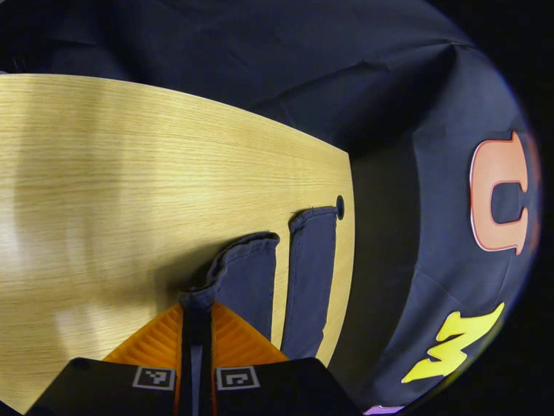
Query: What's the range from the camera to the dark jeans @ [309, 273] (inches)? Just the number.
Result: 14.7
Query: Is the separation between the wooden table @ [65, 185] and the camera under 8 inches? True or false?
Result: true
Query: How far back from the lens is the point at [186, 116] (inches)? Just the number.
Result: 7.4
Query: How far is the point at [183, 270] from where the picture was taken (inches)? Just the number.
Result: 7.0
Query: Which object lies further away from the lens, the point at [218, 339] or the point at [187, 172]?
Result: point at [187, 172]
Query: From this vantage point, how far off is the point at [124, 248] (inches)? Just the number.
Result: 5.3
